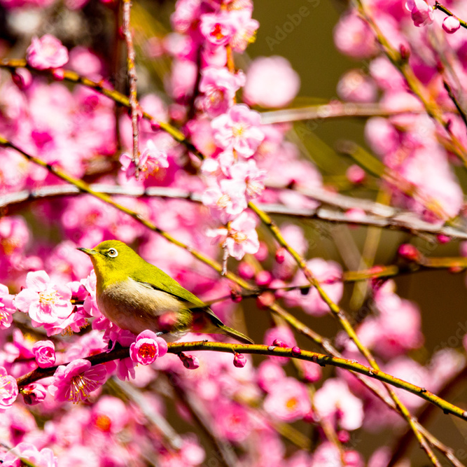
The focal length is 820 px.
* **the bird located at (x=148, y=296) grip opening:** 3.8 cm
* **the bird located at (x=148, y=296) longest visible dimension:** 11.3 cm
